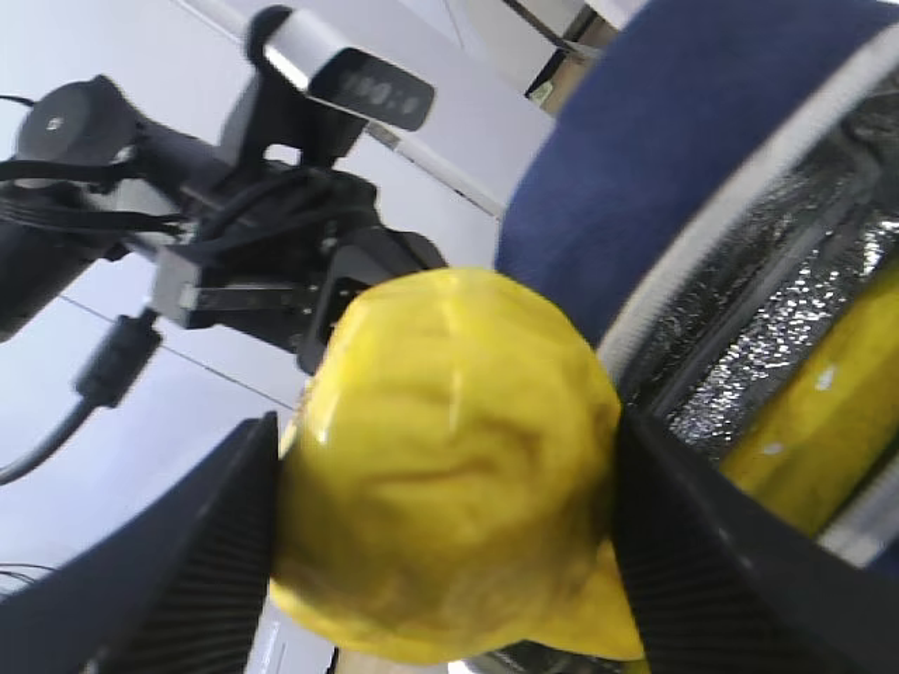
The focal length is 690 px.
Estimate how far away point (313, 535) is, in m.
0.105
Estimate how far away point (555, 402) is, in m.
0.105
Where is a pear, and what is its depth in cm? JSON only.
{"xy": [450, 562], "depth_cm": 10.1}
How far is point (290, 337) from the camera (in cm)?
25.3
